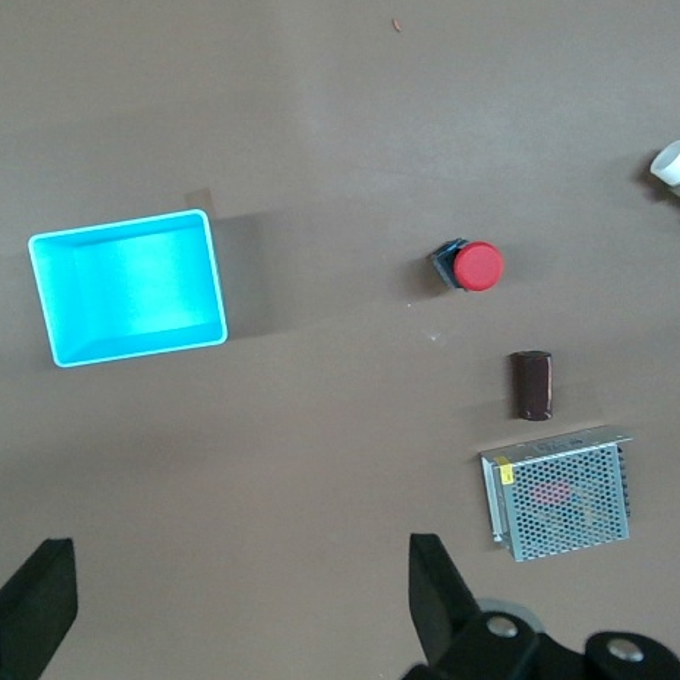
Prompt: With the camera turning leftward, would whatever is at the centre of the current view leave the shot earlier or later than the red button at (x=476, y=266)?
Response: later

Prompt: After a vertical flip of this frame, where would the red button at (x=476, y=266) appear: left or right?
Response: right

